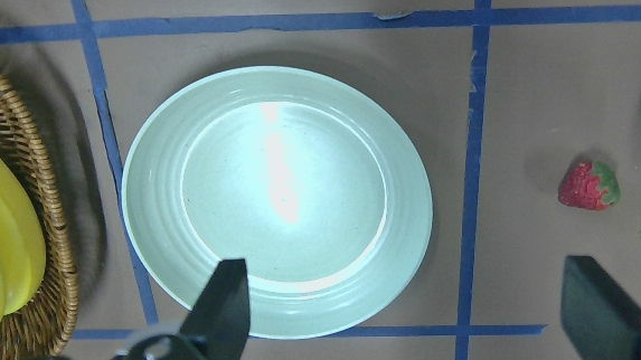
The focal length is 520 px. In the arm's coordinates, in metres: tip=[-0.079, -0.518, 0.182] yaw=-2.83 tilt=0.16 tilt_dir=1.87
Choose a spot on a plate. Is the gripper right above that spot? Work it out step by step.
Plate: pixel (274, 167)
Spot straight below the gripper: (391, 100)
Offset right in the image ~ -0.076 m
Offset up in the image ~ -0.043 m
Image right, in the arm's axes = (cos(yaw), sin(yaw)) = (cos(-2.83), sin(-2.83)) = (-0.952, -0.307)
Image up, in the arm's axes = (-sin(yaw), cos(yaw)) = (0.307, -0.952)
Move = offset right * image right + offset up * image up = -0.076 * (-0.952, -0.307) + (-0.043) * (0.307, -0.952) = (0.059, 0.064) m
Goal = tip + move = (-0.079, -0.518) + (0.059, 0.064) = (-0.020, -0.454) m
Length of the move = sqrt(0.059**2 + 0.064**2) = 0.087 m
Lined up (within 0.02 m)? 0.087 >= 0.02, so no
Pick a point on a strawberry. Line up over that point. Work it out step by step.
Strawberry: pixel (587, 188)
Spot straight below the gripper: (391, 100)
Offset right in the image ~ 0.120 m
Offset up in the image ~ -0.051 m
Image right, in the arm's axes = (cos(yaw), sin(yaw)) = (cos(-2.83), sin(-2.83)) = (-0.952, -0.307)
Image up, in the arm's axes = (-sin(yaw), cos(yaw)) = (0.307, -0.952)
Move = offset right * image right + offset up * image up = 0.120 * (-0.952, -0.307) + (-0.051) * (0.307, -0.952) = (-0.130, 0.012) m
Goal = tip + move = (-0.079, -0.518) + (-0.130, 0.012) = (-0.209, -0.506) m
Length of the move = sqrt((-0.130)**2 + 0.012**2) = 0.131 m
Lined up before the move (within 0.02 m)? 0.131 >= 0.02, so no
